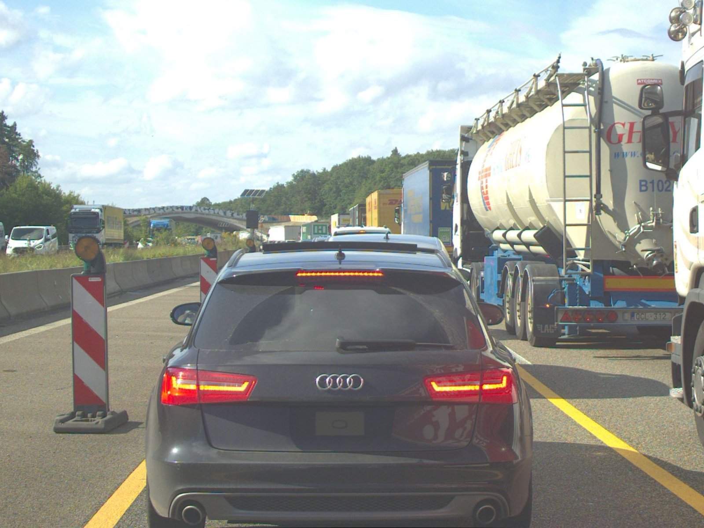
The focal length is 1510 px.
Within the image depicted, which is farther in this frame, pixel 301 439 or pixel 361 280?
pixel 361 280

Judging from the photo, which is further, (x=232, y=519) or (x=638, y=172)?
(x=638, y=172)

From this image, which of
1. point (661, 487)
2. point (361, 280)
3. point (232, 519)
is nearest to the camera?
point (232, 519)

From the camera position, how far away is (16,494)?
8948 millimetres

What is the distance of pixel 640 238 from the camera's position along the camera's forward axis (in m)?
18.6

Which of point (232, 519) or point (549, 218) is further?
point (549, 218)

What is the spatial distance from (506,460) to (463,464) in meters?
0.20

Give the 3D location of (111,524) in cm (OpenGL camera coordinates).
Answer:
(-127, -136, -794)

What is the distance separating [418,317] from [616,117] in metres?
12.5

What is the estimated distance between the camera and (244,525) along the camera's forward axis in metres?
6.48

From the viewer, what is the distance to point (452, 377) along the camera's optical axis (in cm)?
656

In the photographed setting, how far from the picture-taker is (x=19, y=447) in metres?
10.9

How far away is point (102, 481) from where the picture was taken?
9444 mm

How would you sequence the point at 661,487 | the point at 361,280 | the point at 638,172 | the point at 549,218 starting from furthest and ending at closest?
the point at 549,218 > the point at 638,172 > the point at 661,487 > the point at 361,280

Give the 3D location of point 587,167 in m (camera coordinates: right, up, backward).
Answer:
(2.94, 1.19, -18.79)

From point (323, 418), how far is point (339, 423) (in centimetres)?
22

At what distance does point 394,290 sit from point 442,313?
1.37ft

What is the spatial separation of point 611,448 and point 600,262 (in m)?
8.19

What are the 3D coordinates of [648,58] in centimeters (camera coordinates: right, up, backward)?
(381, 262, -1934)

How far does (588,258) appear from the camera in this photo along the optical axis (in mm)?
20562

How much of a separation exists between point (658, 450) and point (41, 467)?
4.27m

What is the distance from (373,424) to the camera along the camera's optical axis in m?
6.49

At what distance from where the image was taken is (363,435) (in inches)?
255
